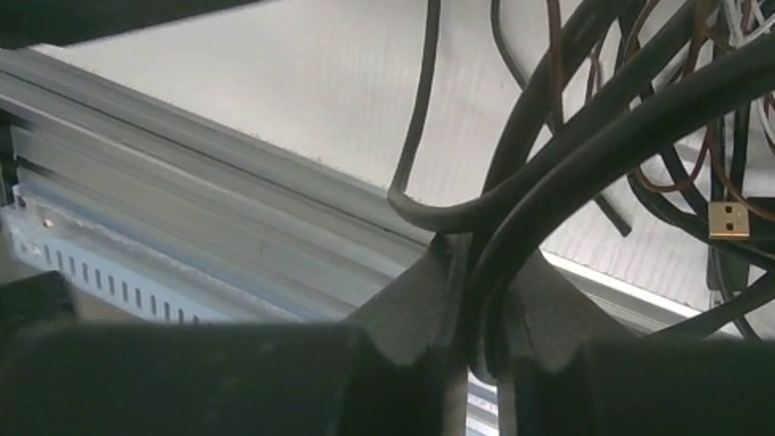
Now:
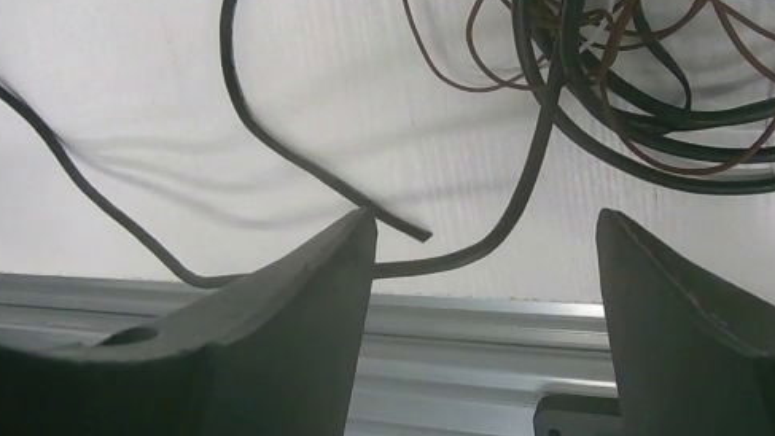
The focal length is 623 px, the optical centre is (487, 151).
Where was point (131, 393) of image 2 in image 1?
on the gripper
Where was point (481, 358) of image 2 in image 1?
hidden
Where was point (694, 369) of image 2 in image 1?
on the gripper
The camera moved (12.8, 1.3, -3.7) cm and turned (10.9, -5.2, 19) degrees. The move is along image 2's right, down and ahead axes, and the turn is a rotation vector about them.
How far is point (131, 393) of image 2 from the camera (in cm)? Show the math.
In image 1: it moves with the camera, so can't triangulate
Depth by eye: about 4.9 cm
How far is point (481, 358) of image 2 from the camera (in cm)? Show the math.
In image 1: hidden, so can't triangulate
Depth by eye: about 30.4 cm
